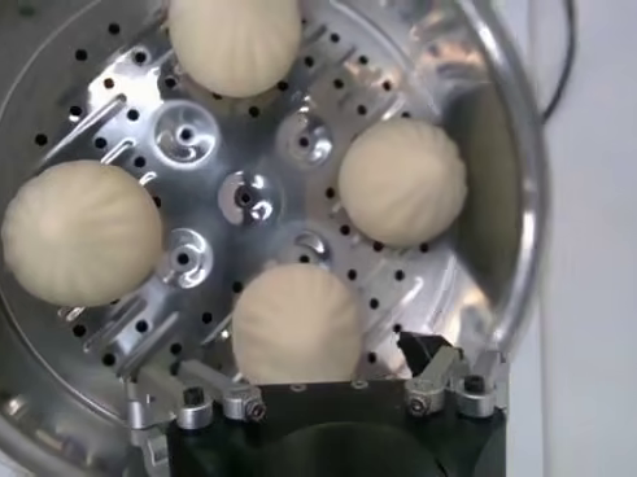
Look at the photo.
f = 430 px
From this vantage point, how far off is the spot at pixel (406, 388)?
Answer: approx. 15.2 cm
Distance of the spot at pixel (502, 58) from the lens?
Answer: approx. 22.1 cm
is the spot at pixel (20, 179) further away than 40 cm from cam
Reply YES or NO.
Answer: NO
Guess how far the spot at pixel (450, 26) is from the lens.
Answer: approx. 23.0 cm
